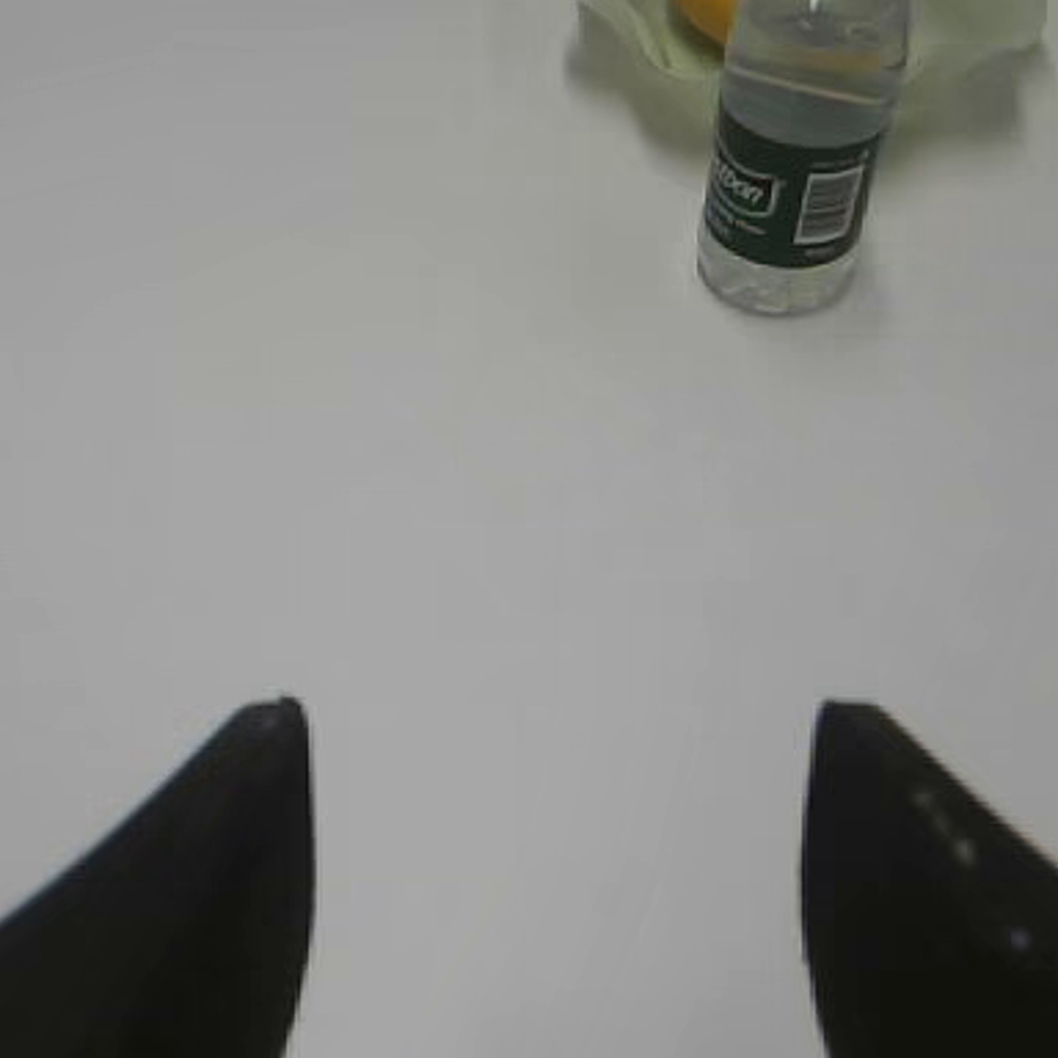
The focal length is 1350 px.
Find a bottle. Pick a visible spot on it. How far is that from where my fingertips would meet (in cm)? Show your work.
Where the fingertips would meet: pixel (557, 839), depth ≈ 12.0 cm
Bottle: pixel (822, 17), depth ≈ 41.6 cm
Forward = object depth - fingertip depth = 41.6 - 12.0 = 29.6 cm
Right of the fingertips ≈ 8.8 cm
Down from the fingertips ≈ -16.4 cm
Distance = sqrt(forward^2 + right^2 + down^2) = sqrt(29.6^2 + 8.8^2 + (-16.4)^2) = 35.0 cm
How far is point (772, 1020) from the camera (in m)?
0.334
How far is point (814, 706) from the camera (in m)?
0.391
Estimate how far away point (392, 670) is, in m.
0.396
